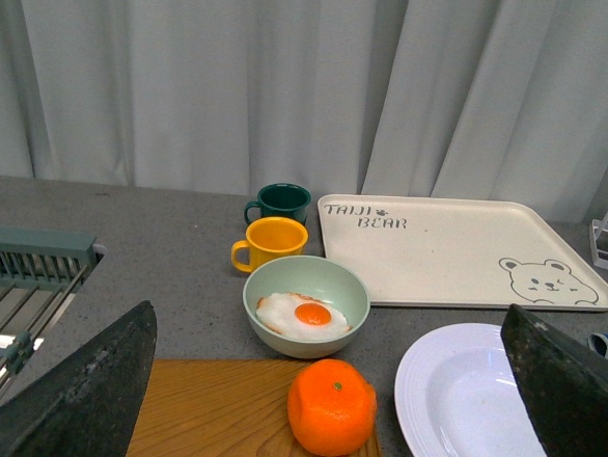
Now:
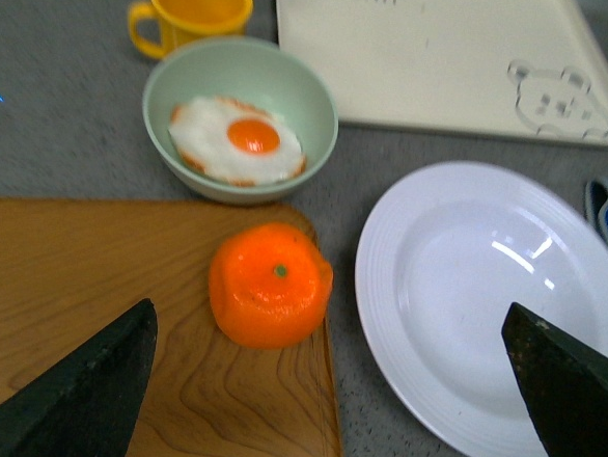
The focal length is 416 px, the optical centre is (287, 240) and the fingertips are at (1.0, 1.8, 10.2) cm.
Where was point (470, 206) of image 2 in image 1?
[483, 353]
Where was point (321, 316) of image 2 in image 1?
[370, 421]
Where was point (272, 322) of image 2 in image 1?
[335, 421]
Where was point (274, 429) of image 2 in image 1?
out of view
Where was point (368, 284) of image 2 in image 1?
[406, 409]
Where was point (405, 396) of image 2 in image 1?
out of view
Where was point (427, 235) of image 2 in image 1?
[451, 377]
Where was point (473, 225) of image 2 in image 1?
[488, 368]
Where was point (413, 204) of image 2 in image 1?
[434, 352]
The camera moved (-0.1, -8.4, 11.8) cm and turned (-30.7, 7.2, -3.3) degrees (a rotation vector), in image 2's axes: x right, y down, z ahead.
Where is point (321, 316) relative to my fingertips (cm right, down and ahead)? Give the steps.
Same point in image 1: (370, 421)
Lens distortion: small
Corrected for the turn = (370, 421) rotated by (30.7, -7.2, 3.3) degrees = (308, 189)
Disparity in y = 189 − 316 = -127 px
Pixels from centre = 189 − 240 = -51 px
Depth = (focal length × move down − pixels from centre × move ahead) / disparity = (416 × (-8.4) − (-51) × 11.8) / (-127) = (-3494.4 − (-601.8)) / (-127) = -2892.6 / (-127) = 22.8 cm
Right of the camera = (x − centre x) × depth / focal length = (321 − 287) × 22.8 / 416 = 1.9 cm
Down from the camera = (y − centre y) × depth / focal length = (316 − 240) × 22.8 / 416 = 4.2 cm
From the fingertips = (right, down, depth) − fingertips = (1.9, 4.2, 22.8) − (1.0, 1.8, 10.2) = (0.9, 2.4, 12.6) cm
Between the fingers? no
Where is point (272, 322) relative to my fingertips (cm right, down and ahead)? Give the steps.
Same point in image 1: (335, 421)
Lens distortion: small
Corrected for the turn = (335, 421) rotated by (30.7, -7.2, 3.3) degrees = (276, 188)
Disparity in y = 188 − 322 = -134 px
Pixels from centre = 188 − 240 = -52 px
Depth = (focal length × move down − pixels from centre × move ahead) / disparity = (416 × (-8.4) − (-52) × 11.8) / (-134) = (-3494.4 − (-613.6)) / (-134) = -2880.8 / (-134) = 21.5 cm
Right of the camera = (x − centre x) × depth / focal length = (272 − 287) × 21.5 / 416 = -0.8 cm
Down from the camera = (y − centre y) × depth / focal length = (322 − 240) × 21.5 / 416 = 4.2 cm
From the fingertips = (right, down, depth) − fingertips = (-0.8, 4.2, 21.5) − (1.0, 1.8, 10.2) = (-1.8, 2.4, 11.3) cm
Between the fingers? no
